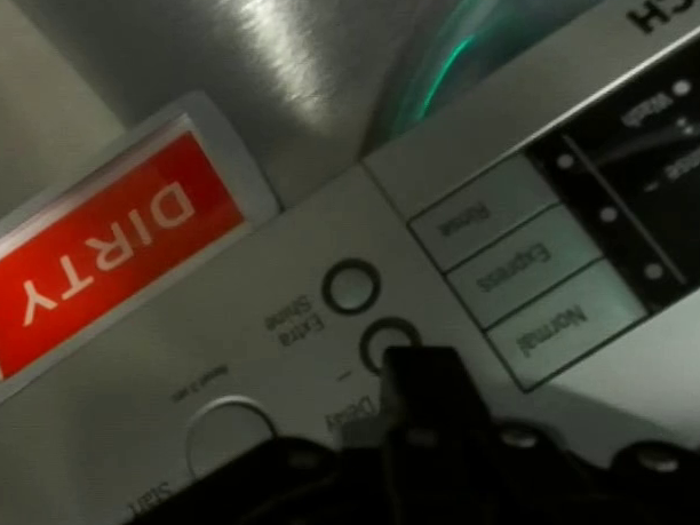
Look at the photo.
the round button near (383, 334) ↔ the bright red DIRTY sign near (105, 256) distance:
0.081 m.
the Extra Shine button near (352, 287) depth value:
0.186 m.
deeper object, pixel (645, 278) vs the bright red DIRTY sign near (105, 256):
The bright red DIRTY sign near (105, 256).
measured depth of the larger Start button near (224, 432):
0.181 m.
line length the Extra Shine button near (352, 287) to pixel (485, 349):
0.032 m.
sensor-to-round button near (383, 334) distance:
0.181 m.
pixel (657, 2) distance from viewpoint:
0.196 m.
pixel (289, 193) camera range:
0.216 m.
